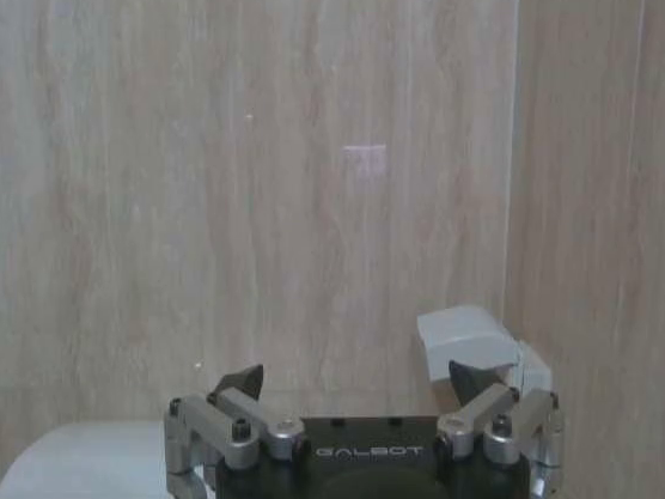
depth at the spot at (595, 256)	391mm
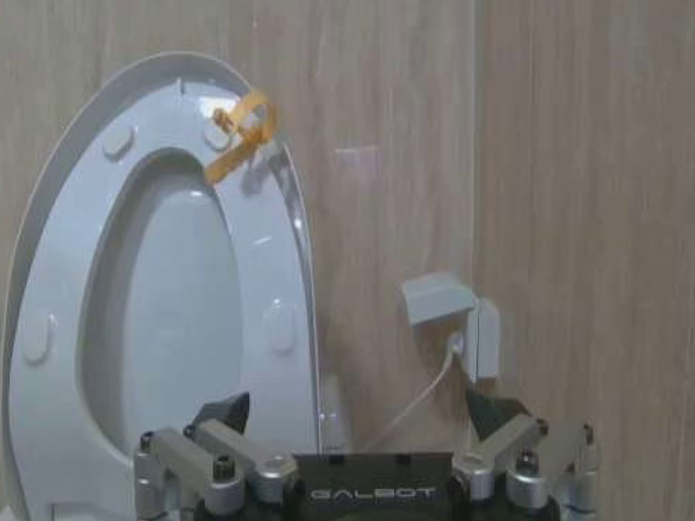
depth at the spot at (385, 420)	910mm
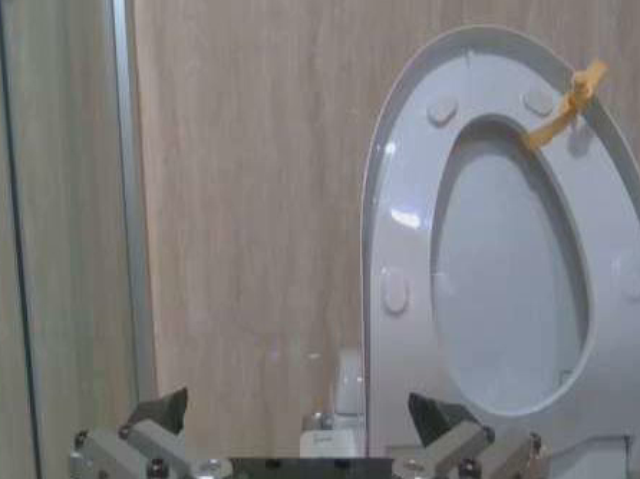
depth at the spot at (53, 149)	664mm
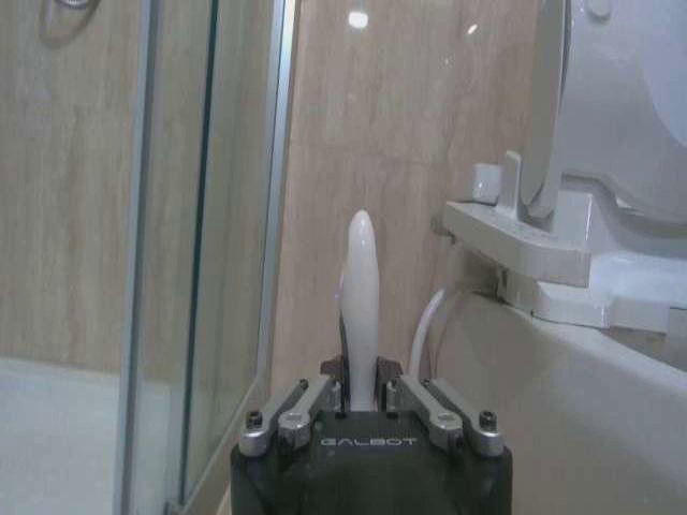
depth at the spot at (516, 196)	528mm
